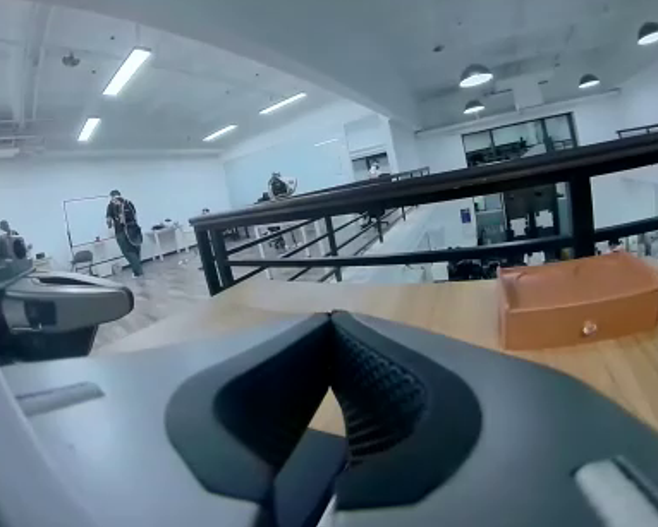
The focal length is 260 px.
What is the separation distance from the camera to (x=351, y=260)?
2.940 ft

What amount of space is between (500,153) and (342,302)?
20.791 ft

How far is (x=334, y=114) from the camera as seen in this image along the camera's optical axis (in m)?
4.540

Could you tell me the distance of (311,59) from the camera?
74.78 inches

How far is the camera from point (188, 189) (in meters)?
5.123

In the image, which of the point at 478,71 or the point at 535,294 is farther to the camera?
the point at 478,71

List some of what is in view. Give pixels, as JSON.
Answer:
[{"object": "box", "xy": [579, 302]}]

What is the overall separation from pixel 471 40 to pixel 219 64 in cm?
415.4

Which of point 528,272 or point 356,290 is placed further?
point 356,290

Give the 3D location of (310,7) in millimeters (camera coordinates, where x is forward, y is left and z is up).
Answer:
(1703, 210, 2418)

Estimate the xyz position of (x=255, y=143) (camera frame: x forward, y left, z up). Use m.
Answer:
(4.952, 1.604, 2.474)

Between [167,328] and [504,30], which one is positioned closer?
[167,328]

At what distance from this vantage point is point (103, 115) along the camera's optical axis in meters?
3.312

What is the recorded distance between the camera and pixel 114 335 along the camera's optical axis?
235.4 centimetres

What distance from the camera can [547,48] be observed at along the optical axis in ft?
9.347

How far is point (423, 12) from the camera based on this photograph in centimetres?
229.5

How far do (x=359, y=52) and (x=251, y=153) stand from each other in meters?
3.262

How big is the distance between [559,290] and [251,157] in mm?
5645
